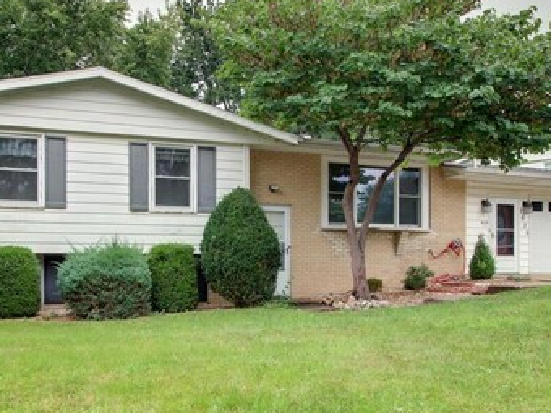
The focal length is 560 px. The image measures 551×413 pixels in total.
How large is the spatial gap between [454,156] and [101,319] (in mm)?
8139

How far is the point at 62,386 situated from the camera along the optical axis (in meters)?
4.30

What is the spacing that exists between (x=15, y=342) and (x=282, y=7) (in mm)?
7005

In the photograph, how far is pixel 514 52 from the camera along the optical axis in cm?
957

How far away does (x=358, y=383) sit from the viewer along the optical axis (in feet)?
14.2

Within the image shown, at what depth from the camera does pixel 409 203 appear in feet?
45.8

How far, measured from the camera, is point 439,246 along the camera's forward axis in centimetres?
1422

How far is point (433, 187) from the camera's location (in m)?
14.3

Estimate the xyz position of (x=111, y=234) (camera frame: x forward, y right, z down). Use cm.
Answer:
(1084, -322, 54)

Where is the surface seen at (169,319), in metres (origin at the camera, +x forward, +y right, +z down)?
(8.54, -1.65, 1.76)

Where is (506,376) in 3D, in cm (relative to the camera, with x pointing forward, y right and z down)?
(449, 185, 137)

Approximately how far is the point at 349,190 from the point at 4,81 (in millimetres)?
6764

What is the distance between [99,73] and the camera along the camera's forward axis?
10.8 metres

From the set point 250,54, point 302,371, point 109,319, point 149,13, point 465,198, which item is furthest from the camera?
point 149,13

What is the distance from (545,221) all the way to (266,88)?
1004cm

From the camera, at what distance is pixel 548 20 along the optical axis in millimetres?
10223

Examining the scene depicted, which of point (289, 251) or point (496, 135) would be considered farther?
point (289, 251)

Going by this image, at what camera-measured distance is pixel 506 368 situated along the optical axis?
4780mm

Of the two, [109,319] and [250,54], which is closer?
[109,319]

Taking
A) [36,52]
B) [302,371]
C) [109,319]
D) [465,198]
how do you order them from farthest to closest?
[36,52] > [465,198] > [109,319] > [302,371]

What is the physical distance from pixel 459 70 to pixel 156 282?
634cm

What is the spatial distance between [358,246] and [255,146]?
313 cm

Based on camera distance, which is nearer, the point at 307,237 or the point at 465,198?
the point at 307,237
